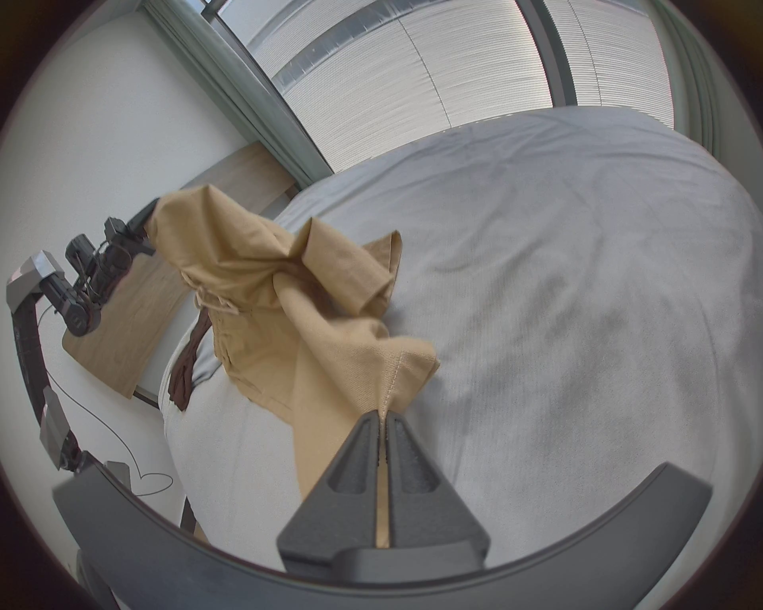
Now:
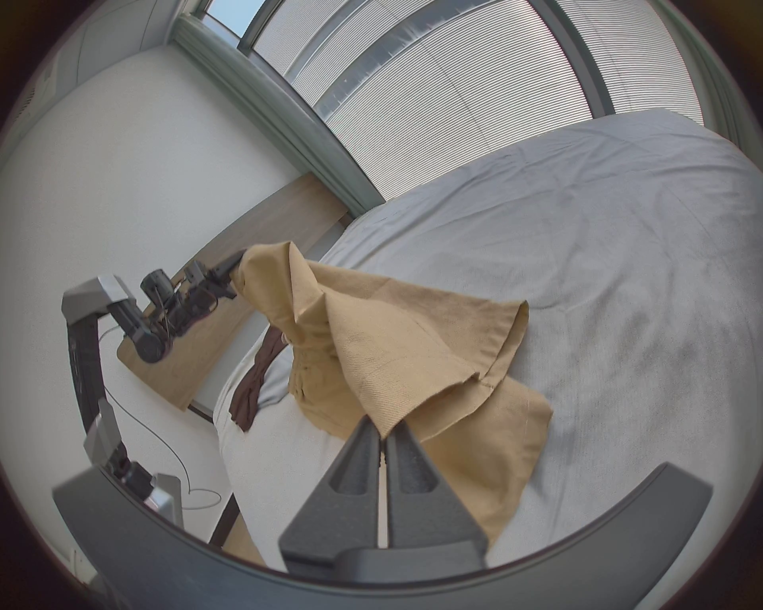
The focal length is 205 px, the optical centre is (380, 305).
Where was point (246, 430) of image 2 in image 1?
[183, 409]
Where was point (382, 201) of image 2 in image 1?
[330, 174]
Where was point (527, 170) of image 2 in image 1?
[470, 146]
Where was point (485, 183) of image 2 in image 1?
[427, 157]
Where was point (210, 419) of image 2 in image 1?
[156, 405]
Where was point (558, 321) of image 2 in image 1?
[464, 283]
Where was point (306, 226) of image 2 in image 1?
[250, 198]
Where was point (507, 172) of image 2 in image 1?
[451, 147]
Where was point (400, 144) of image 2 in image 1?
[353, 116]
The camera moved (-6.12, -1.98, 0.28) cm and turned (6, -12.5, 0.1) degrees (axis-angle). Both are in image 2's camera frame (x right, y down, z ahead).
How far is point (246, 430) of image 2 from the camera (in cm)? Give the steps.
In image 1: (183, 409)
Lens distortion: too large to triangulate
Estimated depth ≈ 40.2 cm
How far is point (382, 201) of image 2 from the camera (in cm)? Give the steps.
In image 1: (330, 174)
Lens distortion: too large to triangulate
Estimated depth ≈ 127.4 cm
